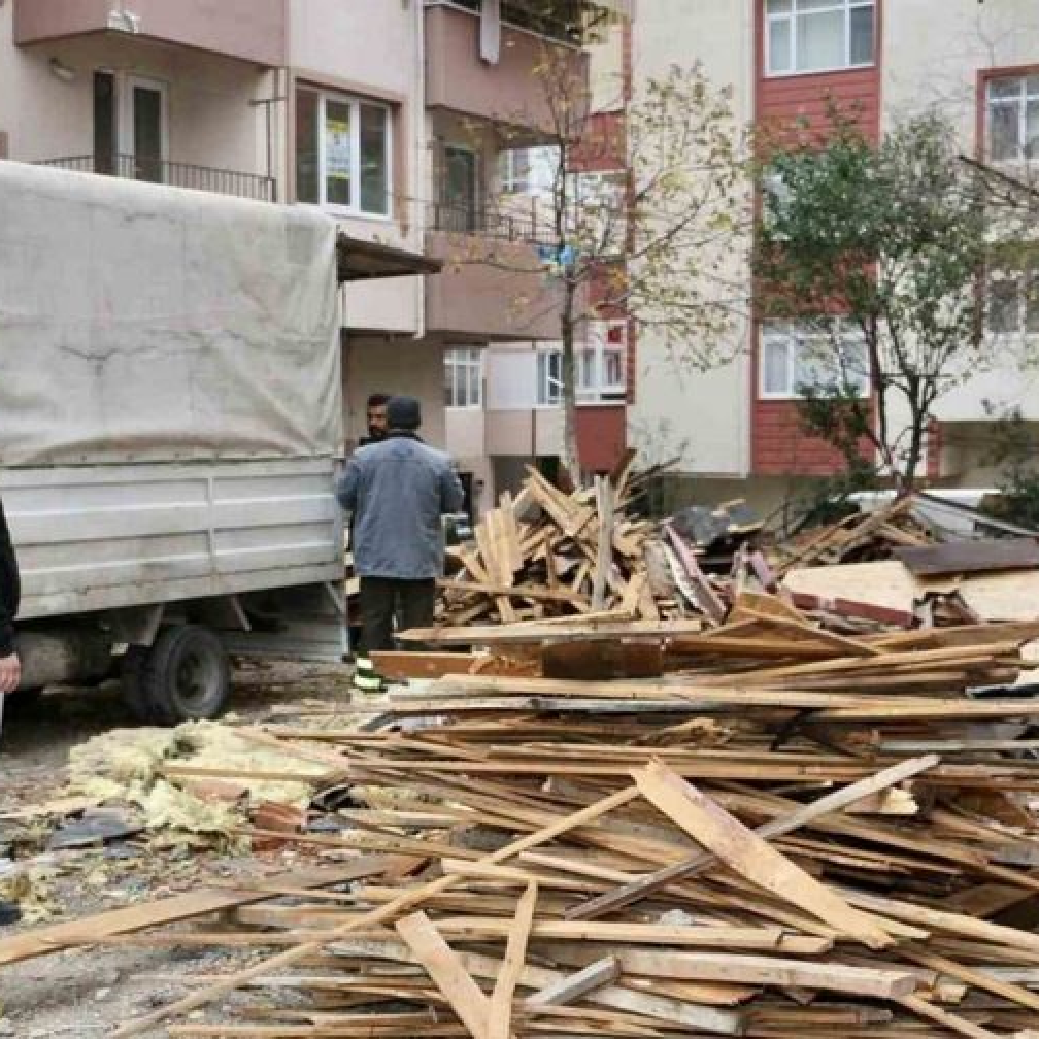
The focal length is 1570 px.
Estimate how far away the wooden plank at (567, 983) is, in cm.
414.5
